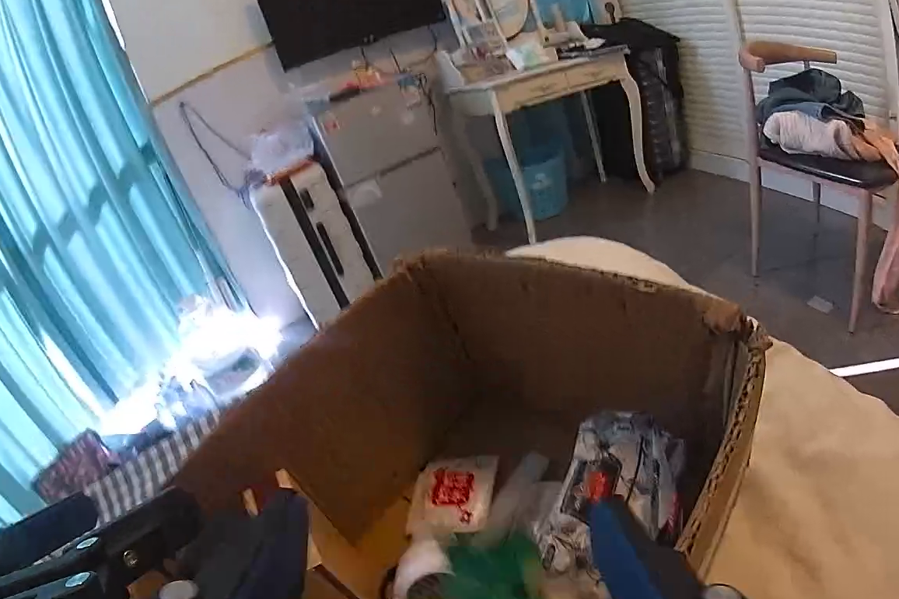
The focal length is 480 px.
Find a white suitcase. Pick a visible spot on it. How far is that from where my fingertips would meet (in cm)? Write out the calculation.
Where the fingertips would meet: pixel (451, 504), depth ≈ 12.9 cm
White suitcase: pixel (309, 229), depth ≈ 151.4 cm
Forward = object depth − fingertip depth = 151.4 − 12.9 = 138.5 cm
Right of the fingertips ≈ -46.4 cm
Down from the fingertips ≈ -51.0 cm
Distance = √(forward² + right² + down²) = √(138.5² + (-46.4)² + (-51.0)²) = 154.7 cm
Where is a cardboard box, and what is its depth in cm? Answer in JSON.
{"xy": [464, 356], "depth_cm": 34.7}
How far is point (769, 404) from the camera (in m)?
0.30
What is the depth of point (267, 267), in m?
1.87
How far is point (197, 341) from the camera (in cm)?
142.8
